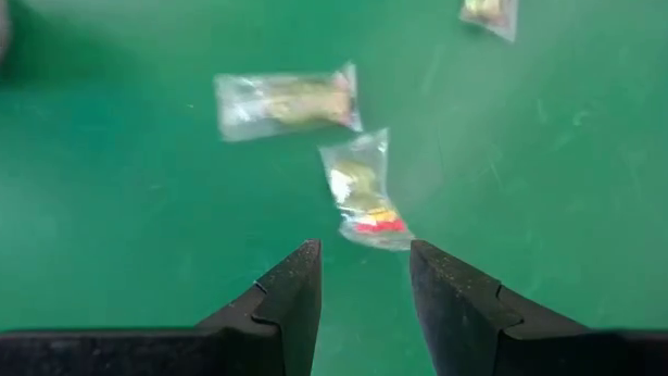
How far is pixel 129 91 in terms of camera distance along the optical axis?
201 millimetres

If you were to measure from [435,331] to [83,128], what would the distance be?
0.212m

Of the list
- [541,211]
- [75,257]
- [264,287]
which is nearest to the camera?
[264,287]

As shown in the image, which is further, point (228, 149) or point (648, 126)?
point (648, 126)

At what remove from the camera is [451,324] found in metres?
0.077

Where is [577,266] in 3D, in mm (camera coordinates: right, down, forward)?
(150, 48, 213)

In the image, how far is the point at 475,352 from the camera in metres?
0.067

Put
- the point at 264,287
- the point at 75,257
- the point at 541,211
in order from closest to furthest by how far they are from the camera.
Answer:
the point at 264,287
the point at 75,257
the point at 541,211

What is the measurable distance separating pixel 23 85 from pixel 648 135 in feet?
1.236

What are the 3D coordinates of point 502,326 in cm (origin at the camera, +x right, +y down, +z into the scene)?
(2.9, 2.4, 5.9)

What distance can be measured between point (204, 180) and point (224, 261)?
0.047 meters

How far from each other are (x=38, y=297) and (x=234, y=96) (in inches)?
6.03

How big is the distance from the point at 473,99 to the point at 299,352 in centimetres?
19.2

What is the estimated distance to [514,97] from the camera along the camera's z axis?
0.713ft

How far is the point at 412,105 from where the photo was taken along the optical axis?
21.2cm

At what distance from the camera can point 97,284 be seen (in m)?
0.192

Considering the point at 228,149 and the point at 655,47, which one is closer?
the point at 228,149

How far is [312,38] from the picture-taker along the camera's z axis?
210 millimetres

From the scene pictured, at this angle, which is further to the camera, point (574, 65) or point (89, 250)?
point (574, 65)

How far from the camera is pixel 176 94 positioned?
202 millimetres

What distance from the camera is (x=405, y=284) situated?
0.671 feet

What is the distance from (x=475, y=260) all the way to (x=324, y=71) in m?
0.144

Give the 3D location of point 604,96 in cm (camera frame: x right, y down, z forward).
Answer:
(17.2, -5.8, 22.2)
